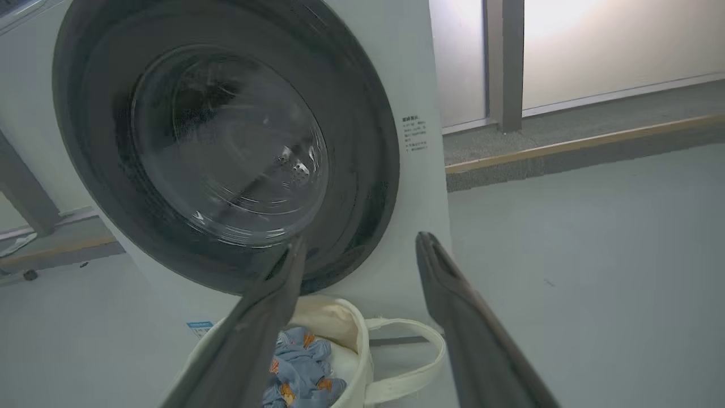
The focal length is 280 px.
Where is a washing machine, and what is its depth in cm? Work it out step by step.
Pixel: (247, 115)
Opposite edges: (70, 160), (443, 160)
Size in the image = 443 - 70 = 373 px
Physical size ≈ 54.5 cm
Depth = focal length × physical size / size in the image = 280 × 54.5 / 373 = 40.9 cm
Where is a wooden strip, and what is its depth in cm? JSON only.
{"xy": [638, 135], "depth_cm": 101.3}
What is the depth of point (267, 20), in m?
0.302
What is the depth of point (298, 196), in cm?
48.3
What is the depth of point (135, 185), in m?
0.446
